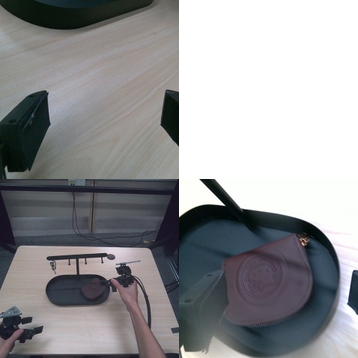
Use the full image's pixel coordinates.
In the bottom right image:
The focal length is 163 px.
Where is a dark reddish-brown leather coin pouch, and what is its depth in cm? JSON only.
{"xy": [268, 280], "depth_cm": 17.4}
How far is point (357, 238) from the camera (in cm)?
17.9
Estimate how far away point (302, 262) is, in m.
0.166
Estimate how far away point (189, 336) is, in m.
0.067
